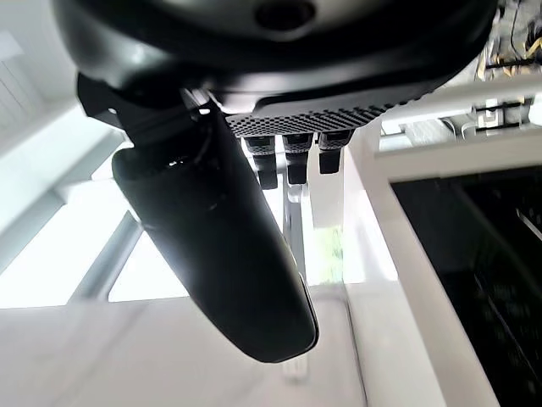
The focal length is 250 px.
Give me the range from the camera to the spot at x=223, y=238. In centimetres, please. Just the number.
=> 6.3
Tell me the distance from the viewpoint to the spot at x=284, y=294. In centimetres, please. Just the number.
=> 7.2
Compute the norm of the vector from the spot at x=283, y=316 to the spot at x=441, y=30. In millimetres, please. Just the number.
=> 74
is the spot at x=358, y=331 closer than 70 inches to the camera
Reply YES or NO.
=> YES
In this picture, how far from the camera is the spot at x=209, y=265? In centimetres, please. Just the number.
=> 6.5
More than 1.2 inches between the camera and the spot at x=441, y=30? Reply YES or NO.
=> YES
